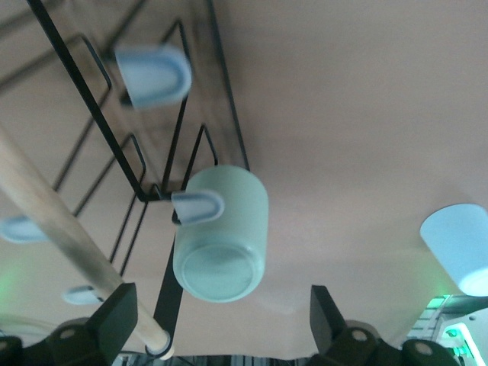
Input: A person faces the camera. To push the light blue cup near (459, 247) toward the grey-tipped peg, which way should they slide it, their right or left? Format: JSON
Output: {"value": "right"}
Input: To make 'the grey-tipped peg is ___ the camera than the light blue cup near (459, 247)' true, which would you put in the blank, farther from or closer to? Format: JSON
Output: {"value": "closer to"}
Input: Towing the grey-tipped peg and the light blue cup near (459, 247) away from the lens together, is the light blue cup near (459, 247) the trailing one? Format: JSON
Output: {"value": "no"}
Input: A person stands in front of the camera, facing it. Which of their hands, left or right, is farther from the light blue cup near (459, 247)? Format: JSON
Output: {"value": "right"}
